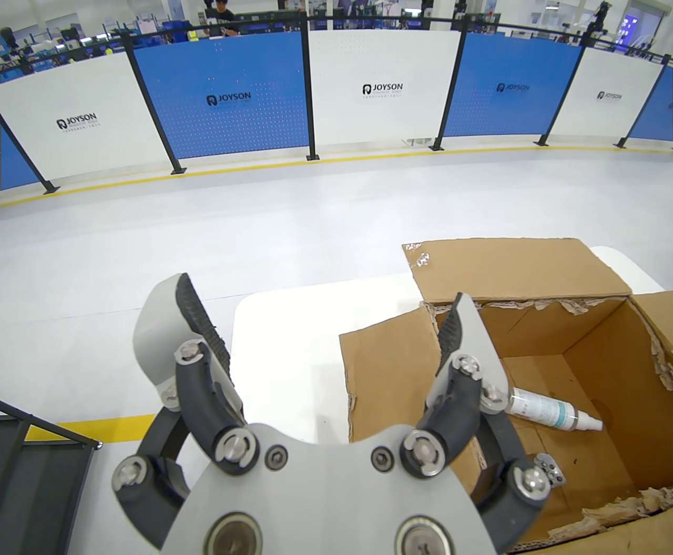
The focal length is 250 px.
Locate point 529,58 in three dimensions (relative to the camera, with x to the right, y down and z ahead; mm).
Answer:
(2024, -2233, 2257)

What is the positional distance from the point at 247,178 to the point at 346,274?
5.189 ft

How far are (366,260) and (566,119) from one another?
3294 mm

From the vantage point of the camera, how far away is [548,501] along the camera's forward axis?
0.942 feet

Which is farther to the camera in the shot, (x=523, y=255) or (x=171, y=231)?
(x=171, y=231)

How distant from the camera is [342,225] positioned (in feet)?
6.195

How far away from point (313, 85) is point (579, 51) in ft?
9.155

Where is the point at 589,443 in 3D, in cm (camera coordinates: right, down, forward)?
(37.9, 23.3, 32.2)

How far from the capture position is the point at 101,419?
99.4 cm

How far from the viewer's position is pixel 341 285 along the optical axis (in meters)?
0.542

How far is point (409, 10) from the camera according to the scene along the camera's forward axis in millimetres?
2875

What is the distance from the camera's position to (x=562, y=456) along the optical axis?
0.316 meters

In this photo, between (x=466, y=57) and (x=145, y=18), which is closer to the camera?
(x=466, y=57)

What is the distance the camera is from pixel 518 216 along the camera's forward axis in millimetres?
1934

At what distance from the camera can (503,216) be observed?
6.333ft

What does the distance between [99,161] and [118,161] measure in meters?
0.187

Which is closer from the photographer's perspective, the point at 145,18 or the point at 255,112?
the point at 255,112

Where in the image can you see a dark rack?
[31, 473]
